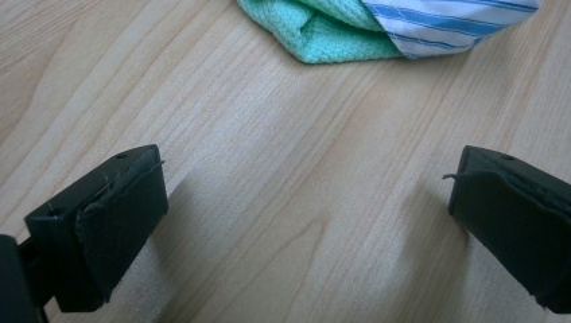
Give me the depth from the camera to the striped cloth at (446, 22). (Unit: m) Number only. 0.098
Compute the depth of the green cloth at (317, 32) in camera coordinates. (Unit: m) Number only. 0.116
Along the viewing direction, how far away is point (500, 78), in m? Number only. 0.118
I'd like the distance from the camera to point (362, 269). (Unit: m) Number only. 0.090
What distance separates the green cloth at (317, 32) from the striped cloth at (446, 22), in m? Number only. 0.046
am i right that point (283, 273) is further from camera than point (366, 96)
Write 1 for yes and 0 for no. 0
